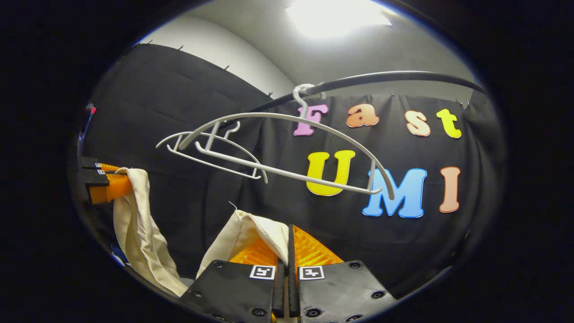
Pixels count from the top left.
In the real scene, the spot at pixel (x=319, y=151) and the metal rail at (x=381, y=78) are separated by 787 millimetres, point to point.
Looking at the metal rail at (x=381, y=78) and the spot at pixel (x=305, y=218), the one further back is the spot at pixel (x=305, y=218).
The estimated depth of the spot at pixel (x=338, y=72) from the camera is 1900 millimetres.
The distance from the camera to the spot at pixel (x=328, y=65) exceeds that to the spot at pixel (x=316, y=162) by 898 millimetres.
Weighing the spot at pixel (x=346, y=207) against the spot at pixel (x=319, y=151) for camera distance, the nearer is the spot at pixel (x=346, y=207).
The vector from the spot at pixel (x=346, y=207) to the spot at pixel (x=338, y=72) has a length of 2486 millimetres.
